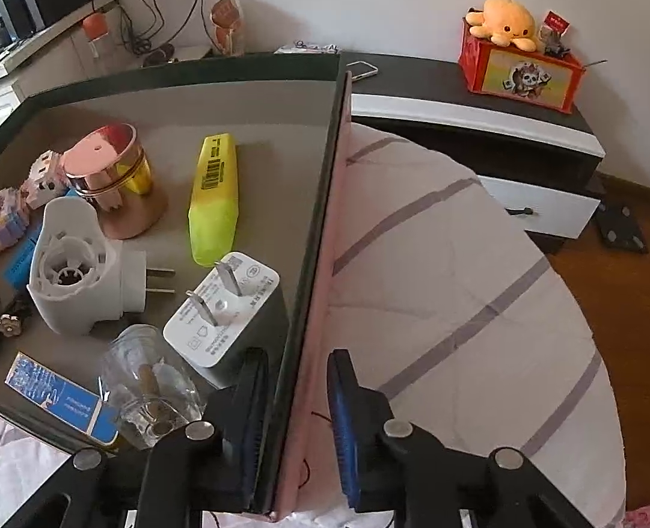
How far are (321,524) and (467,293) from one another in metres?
0.119

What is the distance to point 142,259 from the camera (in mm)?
156

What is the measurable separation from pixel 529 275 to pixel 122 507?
0.630ft

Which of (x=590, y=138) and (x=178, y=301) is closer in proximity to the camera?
(x=178, y=301)

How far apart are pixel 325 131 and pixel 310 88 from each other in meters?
0.031

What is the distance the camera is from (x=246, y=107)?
0.777 ft

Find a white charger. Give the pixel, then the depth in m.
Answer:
(225, 320), 0.109 m

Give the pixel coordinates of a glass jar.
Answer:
(150, 391)

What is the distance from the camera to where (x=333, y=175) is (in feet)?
0.483

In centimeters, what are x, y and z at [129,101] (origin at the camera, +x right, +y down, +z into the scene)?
(-14.6, -12.5, 23.5)

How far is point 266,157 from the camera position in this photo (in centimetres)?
22.6

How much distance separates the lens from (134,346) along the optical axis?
121 mm

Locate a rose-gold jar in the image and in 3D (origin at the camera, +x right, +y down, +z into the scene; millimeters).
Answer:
[110,169], at (-103, -47, 154)

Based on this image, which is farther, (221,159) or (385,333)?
(221,159)

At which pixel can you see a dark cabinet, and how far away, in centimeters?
(482,102), 83.5 centimeters

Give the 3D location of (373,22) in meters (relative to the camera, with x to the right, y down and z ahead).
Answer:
(0.157, -0.710, 0.923)

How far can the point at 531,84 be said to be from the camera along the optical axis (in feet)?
2.610

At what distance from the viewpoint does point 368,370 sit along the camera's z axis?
0.148m

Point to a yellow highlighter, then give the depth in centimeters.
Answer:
(216, 192), 18.5 centimeters

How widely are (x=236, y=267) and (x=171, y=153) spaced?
160mm

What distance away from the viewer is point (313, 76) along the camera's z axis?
21.5 cm

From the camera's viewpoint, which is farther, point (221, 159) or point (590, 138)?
point (590, 138)
